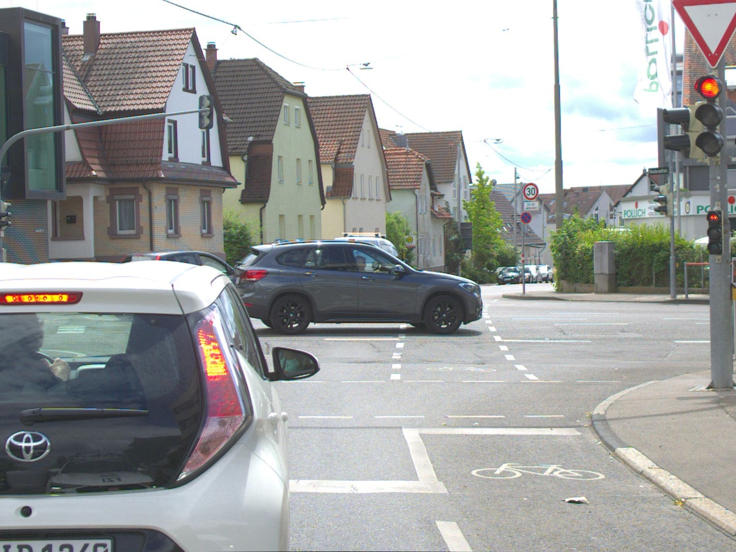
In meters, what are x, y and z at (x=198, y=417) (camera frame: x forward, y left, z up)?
(4.92, 0.53, -0.44)

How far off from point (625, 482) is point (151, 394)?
6381 millimetres

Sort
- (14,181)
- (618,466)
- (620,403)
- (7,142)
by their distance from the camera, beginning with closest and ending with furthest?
1. (618,466)
2. (620,403)
3. (14,181)
4. (7,142)

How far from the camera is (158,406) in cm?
495

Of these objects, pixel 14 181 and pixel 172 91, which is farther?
pixel 172 91

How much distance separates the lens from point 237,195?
247 feet

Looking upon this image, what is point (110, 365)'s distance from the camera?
16.5 feet

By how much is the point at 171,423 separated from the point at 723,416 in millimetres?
9718

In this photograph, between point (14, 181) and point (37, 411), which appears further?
point (14, 181)

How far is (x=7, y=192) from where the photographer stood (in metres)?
50.2

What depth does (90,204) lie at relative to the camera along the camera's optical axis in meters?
62.7

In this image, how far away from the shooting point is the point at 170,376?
196 inches

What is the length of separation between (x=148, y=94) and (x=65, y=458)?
59114 millimetres

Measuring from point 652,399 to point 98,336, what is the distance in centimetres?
1141

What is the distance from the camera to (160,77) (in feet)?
209

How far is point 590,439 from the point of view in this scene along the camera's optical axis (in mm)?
13037

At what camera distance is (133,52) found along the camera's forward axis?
214 ft

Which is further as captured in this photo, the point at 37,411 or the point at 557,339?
the point at 557,339

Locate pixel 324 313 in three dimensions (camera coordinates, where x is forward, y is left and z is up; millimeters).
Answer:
(26819, 730, -641)

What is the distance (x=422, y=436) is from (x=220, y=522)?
8.31 metres

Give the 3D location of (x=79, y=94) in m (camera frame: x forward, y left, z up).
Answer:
(60.92, 11.19, 6.98)

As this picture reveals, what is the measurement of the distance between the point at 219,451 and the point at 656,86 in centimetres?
5084

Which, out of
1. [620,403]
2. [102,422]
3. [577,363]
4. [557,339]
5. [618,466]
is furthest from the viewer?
[557,339]
